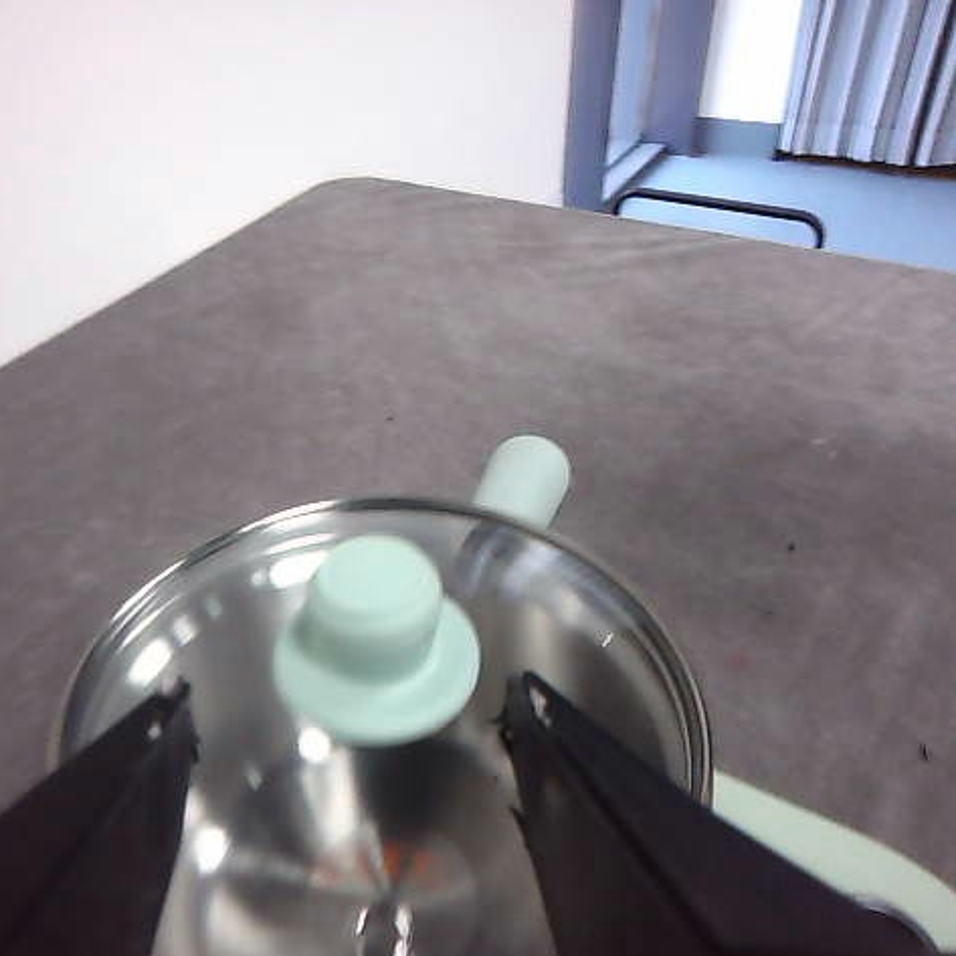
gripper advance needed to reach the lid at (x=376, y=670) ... 7.5 cm.
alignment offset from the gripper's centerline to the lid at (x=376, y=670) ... Right: 0.5 cm / down: 4.1 cm.
